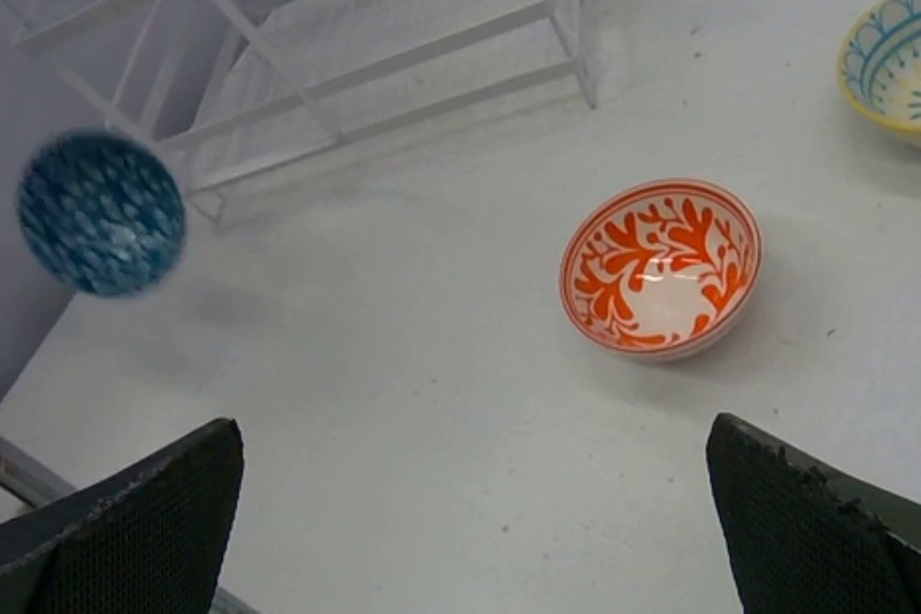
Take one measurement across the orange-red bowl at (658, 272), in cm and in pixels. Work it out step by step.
Real size ≈ 10.5 cm
Opposite edges: (639, 355), (682, 181)
Size in the image = sqrt((682 - 639)^2 + (355 - 181)^2) = 179 px
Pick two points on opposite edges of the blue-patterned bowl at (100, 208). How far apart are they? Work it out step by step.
Real size ≈ 12.5 cm
Opposite edges: (100, 132), (100, 296)
Size in the image = 296 - 132 = 164 px
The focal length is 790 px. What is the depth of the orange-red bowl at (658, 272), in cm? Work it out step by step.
Depth = focal length * real size / size in the image = 790 * 10.5 / 179 = 46.3 cm
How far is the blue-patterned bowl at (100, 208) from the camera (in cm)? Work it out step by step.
Depth = focal length * real size / size in the image = 790 * 12.5 / 164 = 60.2 cm
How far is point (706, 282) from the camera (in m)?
0.46
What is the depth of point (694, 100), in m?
0.56
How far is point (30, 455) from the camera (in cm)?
71.3
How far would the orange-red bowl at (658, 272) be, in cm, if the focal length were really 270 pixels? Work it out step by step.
Depth = focal length * real size / size in the image = 270 * 10.5 / 179 = 15.8 cm
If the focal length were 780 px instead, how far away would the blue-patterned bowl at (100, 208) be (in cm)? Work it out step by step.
Depth = focal length * real size / size in the image = 780 * 12.5 / 164 = 59.5 cm
